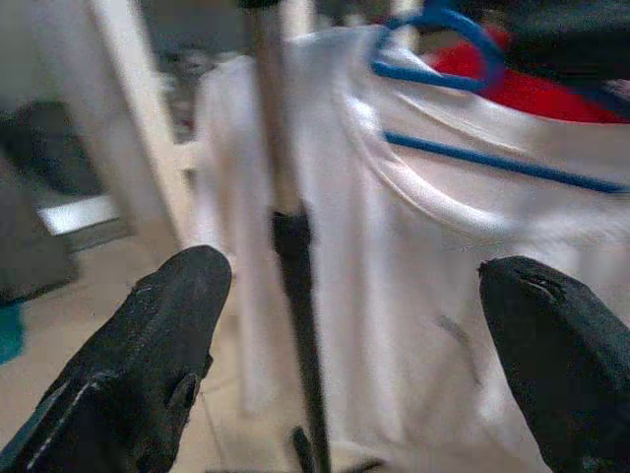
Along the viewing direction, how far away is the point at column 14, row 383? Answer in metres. 0.833 metres.
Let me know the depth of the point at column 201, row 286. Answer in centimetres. 8.3 centimetres.
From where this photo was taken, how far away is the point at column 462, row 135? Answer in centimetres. 24.5 centimetres.
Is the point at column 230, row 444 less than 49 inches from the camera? Yes.
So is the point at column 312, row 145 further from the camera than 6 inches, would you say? Yes.
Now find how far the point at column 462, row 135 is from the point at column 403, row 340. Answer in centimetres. 18.6 centimetres.
